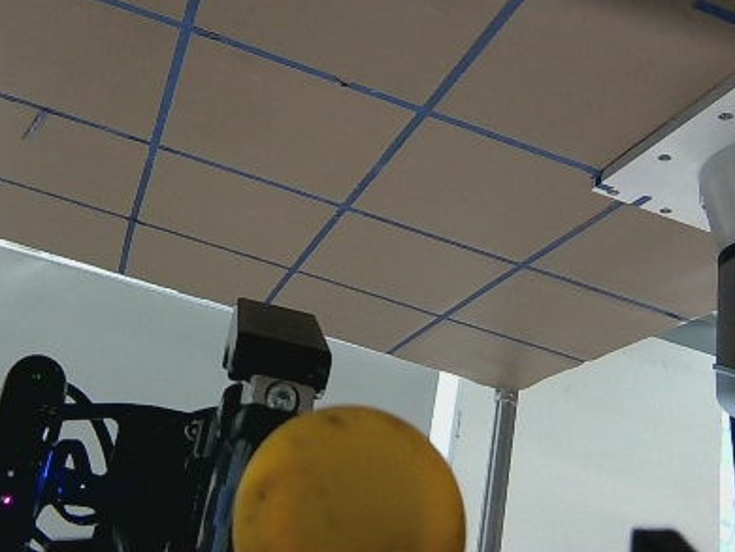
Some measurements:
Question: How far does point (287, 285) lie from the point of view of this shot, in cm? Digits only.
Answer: 133.8

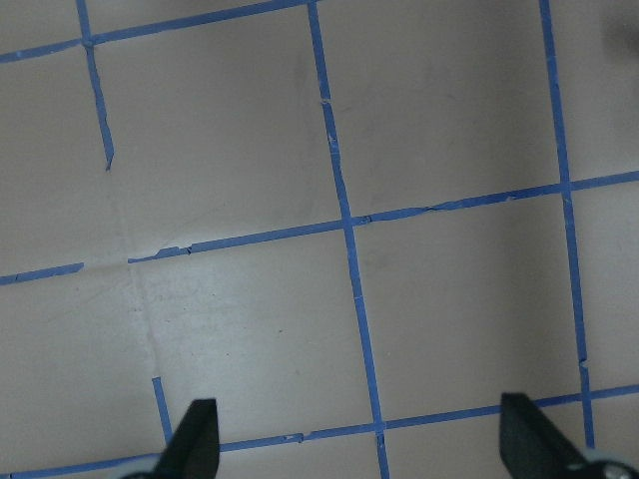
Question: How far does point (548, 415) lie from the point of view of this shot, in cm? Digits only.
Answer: 53.6

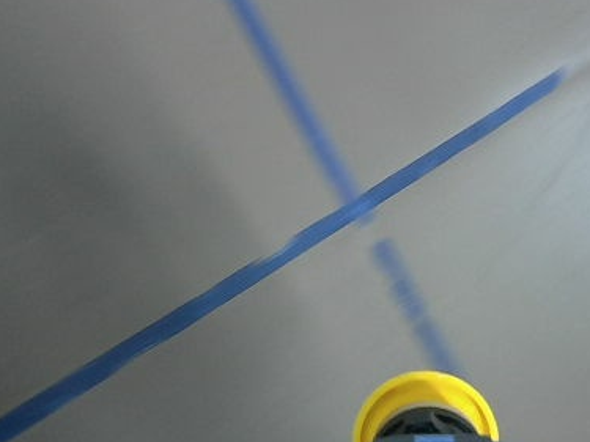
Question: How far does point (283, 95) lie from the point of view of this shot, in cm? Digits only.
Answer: 42.7

